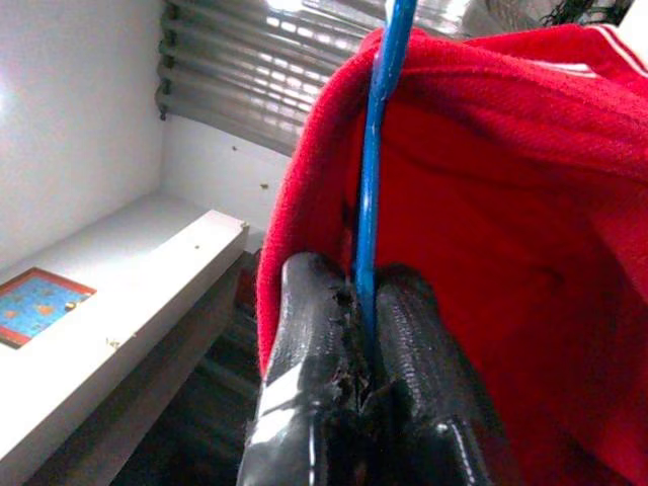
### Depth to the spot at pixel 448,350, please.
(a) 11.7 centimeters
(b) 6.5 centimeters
(b) 6.5 centimeters

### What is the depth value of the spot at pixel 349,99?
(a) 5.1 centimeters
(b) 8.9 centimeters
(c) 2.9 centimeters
(b) 8.9 centimeters

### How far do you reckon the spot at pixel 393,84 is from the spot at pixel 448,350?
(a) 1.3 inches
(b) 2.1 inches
(b) 2.1 inches

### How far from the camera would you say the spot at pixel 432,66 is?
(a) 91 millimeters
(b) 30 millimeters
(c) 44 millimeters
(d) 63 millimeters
(a) 91 millimeters

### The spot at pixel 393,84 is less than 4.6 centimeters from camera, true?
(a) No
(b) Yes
(a) No

